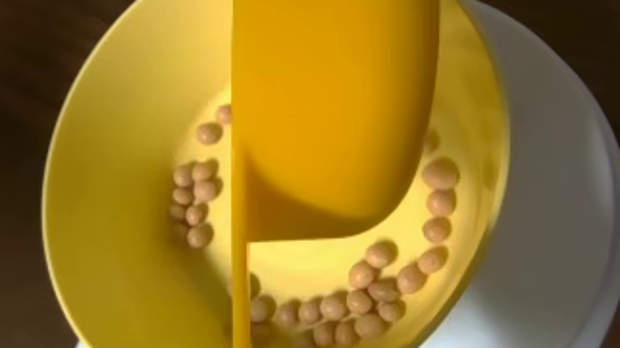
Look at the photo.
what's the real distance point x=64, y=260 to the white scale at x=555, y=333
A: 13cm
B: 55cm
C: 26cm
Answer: A
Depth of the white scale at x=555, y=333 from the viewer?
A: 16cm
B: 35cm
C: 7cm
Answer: A
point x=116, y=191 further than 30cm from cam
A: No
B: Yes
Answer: A
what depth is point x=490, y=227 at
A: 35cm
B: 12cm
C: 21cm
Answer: B
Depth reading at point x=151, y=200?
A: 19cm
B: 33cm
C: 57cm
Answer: A
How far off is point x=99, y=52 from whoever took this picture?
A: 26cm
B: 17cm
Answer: B
